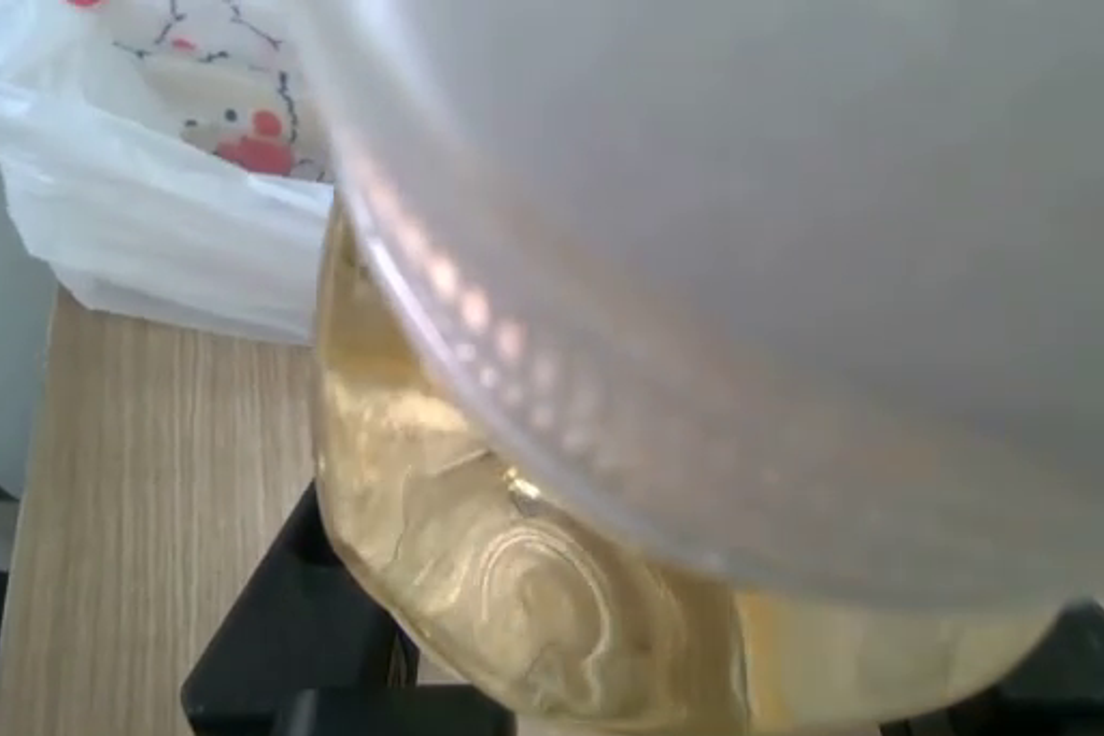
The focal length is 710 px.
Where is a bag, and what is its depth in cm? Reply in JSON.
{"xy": [106, 138], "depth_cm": 27.5}
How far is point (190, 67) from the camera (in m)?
0.372
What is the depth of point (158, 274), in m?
0.314
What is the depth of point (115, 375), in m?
0.313
